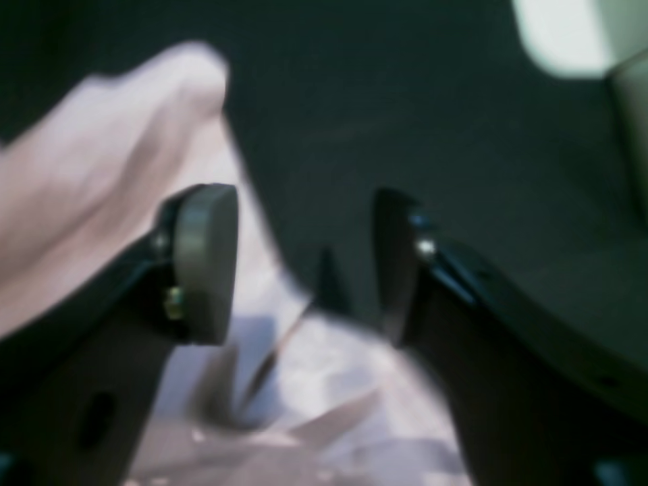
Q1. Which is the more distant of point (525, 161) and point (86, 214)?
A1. Probably point (525, 161).

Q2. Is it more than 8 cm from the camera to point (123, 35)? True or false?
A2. True.

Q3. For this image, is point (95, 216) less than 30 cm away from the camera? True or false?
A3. True.

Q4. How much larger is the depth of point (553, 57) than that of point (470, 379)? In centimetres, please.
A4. Something like 16.8 cm.

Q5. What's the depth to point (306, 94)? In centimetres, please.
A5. The camera is 18.8 cm from point (306, 94).

